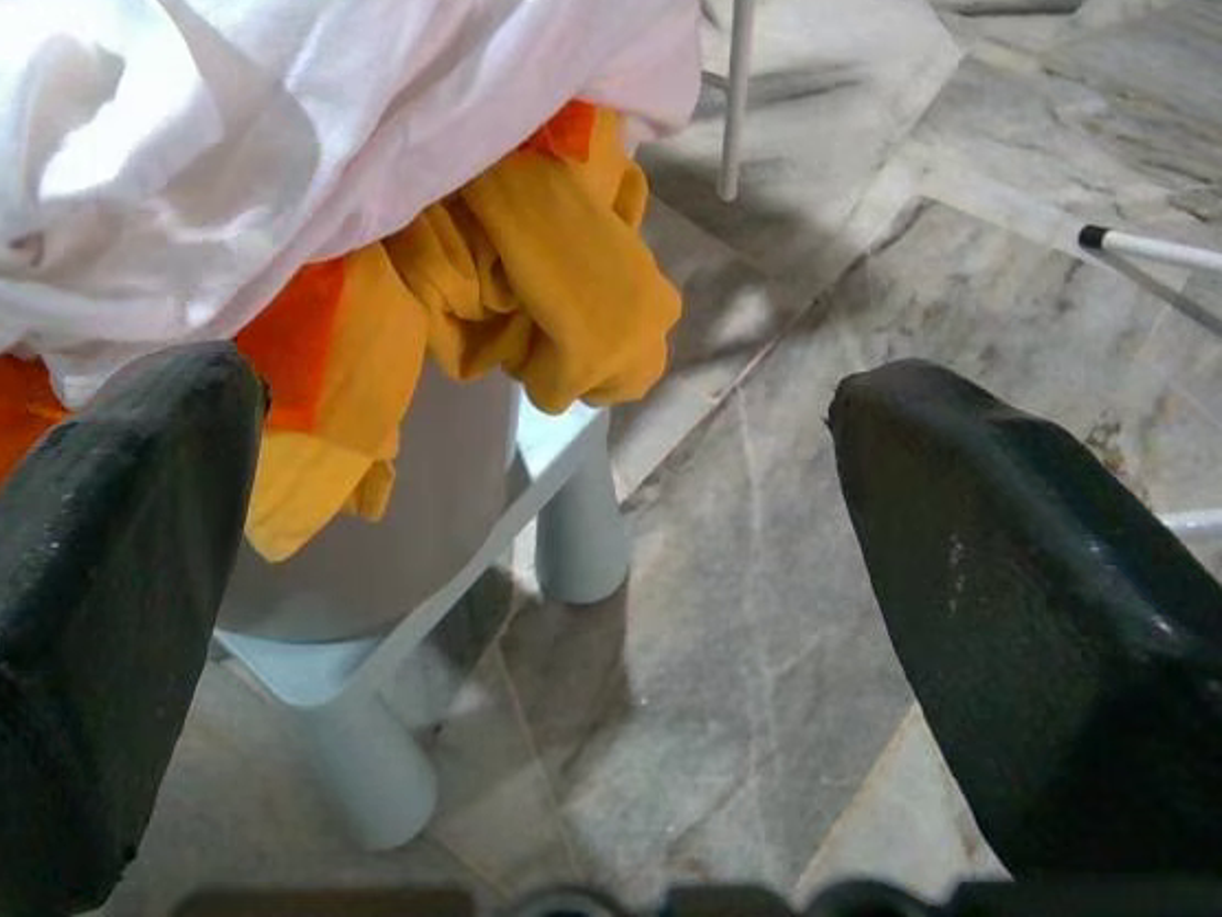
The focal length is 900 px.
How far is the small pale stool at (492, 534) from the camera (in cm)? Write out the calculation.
True size ~ 28.0 cm
Edges: (301, 726), (607, 420)
Apparent size = sqrt((607 - 301)**2 + (726 - 420)**2) = 433 px
Distance = focal length * true size / apparent size = 900 * 28.0 / 433 = 58.2 cm
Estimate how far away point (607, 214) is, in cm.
25.8
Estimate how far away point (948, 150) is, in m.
1.188
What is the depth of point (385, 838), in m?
0.681
